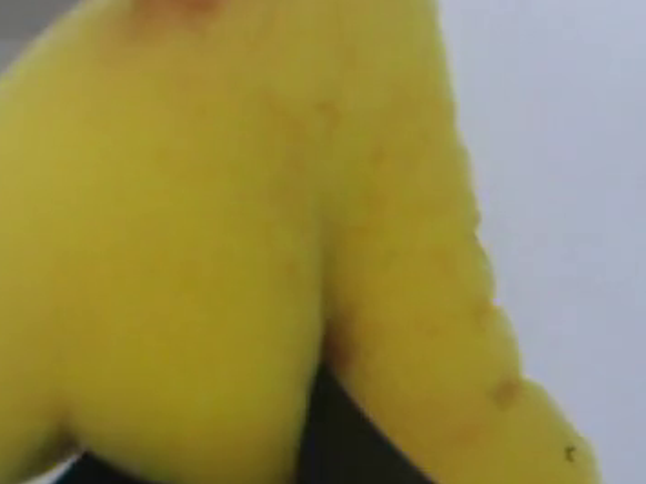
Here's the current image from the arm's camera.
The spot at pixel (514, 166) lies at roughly 196 mm from the camera.
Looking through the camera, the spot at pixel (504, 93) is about 192 mm away.
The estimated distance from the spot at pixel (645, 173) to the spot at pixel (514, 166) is 29 mm.
